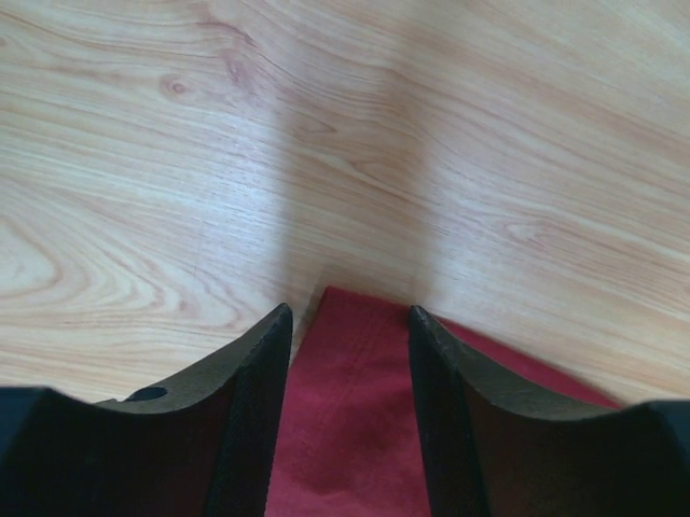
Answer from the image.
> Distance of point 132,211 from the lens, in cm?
Approx. 13.7cm.
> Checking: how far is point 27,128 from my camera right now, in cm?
Approx. 12.6cm.
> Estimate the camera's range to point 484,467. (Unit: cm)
Approx. 6.5cm.
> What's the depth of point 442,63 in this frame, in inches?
Approx. 4.6in.
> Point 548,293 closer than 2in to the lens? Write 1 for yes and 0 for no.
0
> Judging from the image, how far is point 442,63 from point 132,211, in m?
Approx. 0.107m.
